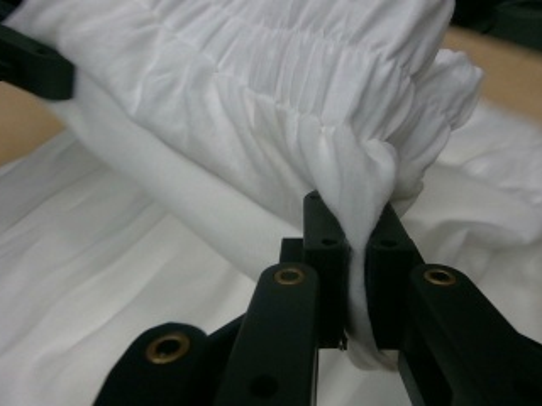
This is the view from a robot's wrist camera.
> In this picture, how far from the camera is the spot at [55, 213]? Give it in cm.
about 30.7 cm
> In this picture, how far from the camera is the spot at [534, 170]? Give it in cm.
about 25.3 cm
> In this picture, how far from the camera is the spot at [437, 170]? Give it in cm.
about 26.6 cm
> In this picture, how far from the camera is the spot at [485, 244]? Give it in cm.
about 21.9 cm
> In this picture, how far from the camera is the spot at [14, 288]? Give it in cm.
about 26.2 cm
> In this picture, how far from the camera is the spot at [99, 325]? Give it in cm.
about 23.6 cm
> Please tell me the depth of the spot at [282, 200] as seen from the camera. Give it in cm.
about 12.0 cm
